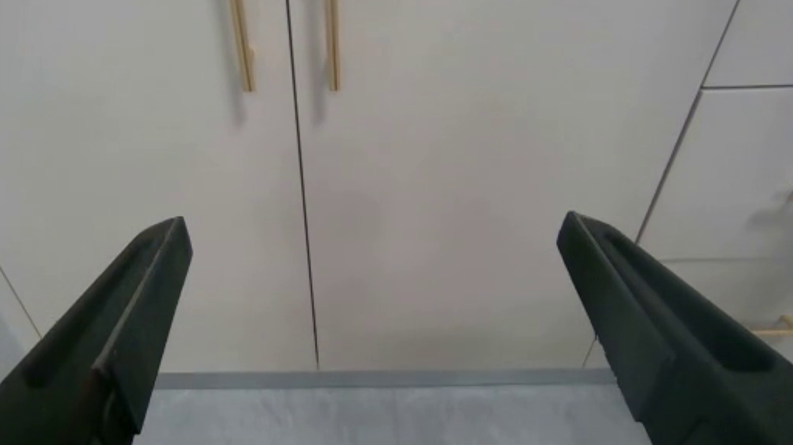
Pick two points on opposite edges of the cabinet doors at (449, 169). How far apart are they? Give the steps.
Physical span ≈ 37.7 cm
Edge pixels: (308, 169), (660, 169)
Apparent span = 660 − 308 = 352 px
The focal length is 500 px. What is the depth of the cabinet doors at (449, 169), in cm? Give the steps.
Depth = focal length × physical span / apparent span = 500 × 37.7 / 352 = 53.6 cm
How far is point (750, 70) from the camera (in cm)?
46.6
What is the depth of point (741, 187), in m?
0.54
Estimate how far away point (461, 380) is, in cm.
82.0
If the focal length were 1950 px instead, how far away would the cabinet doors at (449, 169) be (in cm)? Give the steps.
Depth = focal length × physical span / apparent span = 1950 × 37.7 / 352 = 208.8 cm
